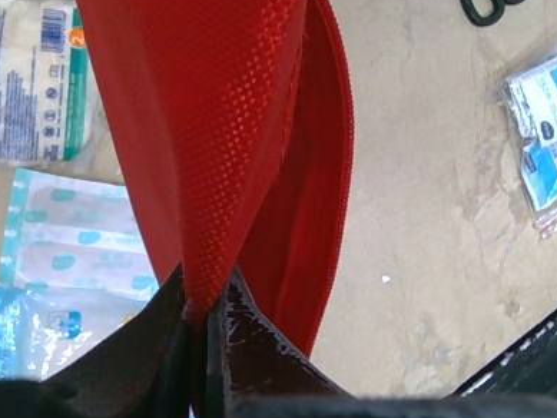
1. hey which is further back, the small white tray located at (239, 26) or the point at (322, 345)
This photo doesn't show any small white tray.
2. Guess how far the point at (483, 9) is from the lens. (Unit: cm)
around 42.2 cm
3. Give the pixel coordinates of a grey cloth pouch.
I can't spot any grey cloth pouch.
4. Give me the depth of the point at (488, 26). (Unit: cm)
around 42.6 cm
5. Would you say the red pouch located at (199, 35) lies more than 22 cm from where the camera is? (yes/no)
no
